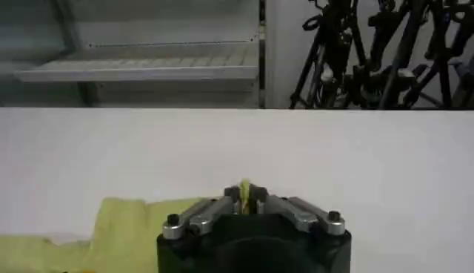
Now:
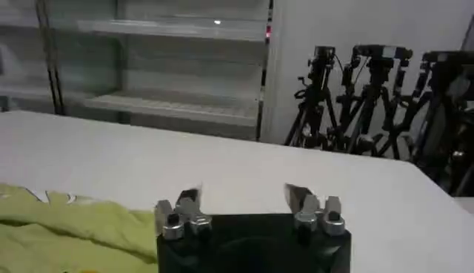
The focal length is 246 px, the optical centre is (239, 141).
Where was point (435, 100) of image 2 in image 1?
out of view
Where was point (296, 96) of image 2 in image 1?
[305, 27]
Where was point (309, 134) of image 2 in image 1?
[331, 79]
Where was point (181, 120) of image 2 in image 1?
[161, 81]
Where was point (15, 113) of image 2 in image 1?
out of view
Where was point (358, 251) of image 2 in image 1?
out of view
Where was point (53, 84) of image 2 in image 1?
out of view
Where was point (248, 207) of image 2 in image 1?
out of view
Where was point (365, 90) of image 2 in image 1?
[408, 2]
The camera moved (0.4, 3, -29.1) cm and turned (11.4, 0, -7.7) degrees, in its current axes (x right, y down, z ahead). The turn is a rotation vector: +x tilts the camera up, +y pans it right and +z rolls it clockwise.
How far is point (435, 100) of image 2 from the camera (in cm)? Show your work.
Same point in image 1: out of view, so can't triangulate
Estimated depth: about 107.7 cm
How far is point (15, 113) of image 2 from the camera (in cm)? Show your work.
Same point in image 1: out of view, so can't triangulate
Estimated depth: about 75.6 cm
